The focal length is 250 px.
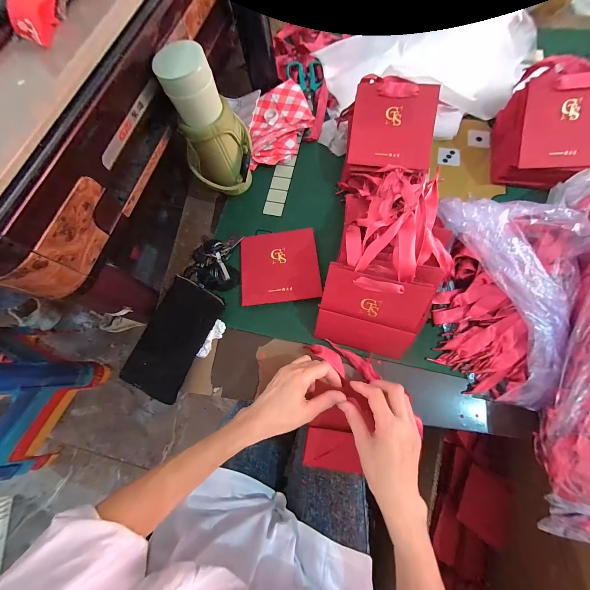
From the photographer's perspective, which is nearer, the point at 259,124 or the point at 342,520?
the point at 342,520

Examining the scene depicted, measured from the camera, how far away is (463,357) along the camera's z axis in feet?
1.241

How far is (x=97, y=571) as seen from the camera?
0.229m

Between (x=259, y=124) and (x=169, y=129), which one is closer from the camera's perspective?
(x=169, y=129)

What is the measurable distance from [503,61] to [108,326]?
1.238 meters

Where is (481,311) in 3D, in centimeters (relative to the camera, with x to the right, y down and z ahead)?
(28.2, 2.5, 37.8)

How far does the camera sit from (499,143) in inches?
18.94

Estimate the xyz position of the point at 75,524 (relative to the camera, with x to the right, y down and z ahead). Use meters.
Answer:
(-0.225, 0.235, 0.255)

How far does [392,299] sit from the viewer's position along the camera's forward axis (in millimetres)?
341

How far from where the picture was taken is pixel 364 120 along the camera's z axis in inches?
17.47

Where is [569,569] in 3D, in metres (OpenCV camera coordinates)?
(0.515, 0.513, 0.467)

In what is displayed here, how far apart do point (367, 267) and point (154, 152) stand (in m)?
0.352

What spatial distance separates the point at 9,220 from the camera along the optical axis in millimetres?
227

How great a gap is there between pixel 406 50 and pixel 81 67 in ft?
1.911

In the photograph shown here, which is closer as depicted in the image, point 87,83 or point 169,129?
point 87,83

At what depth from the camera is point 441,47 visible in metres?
0.479

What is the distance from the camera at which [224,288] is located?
0.448 m

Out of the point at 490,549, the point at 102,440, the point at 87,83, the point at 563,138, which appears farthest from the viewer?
the point at 102,440

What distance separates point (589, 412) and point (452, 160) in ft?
1.536

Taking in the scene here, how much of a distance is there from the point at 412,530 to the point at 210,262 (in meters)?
0.467

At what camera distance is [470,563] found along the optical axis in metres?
0.602

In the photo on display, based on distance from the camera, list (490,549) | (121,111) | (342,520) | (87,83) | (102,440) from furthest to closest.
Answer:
1. (102,440)
2. (490,549)
3. (342,520)
4. (121,111)
5. (87,83)

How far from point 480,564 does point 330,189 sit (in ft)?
3.092
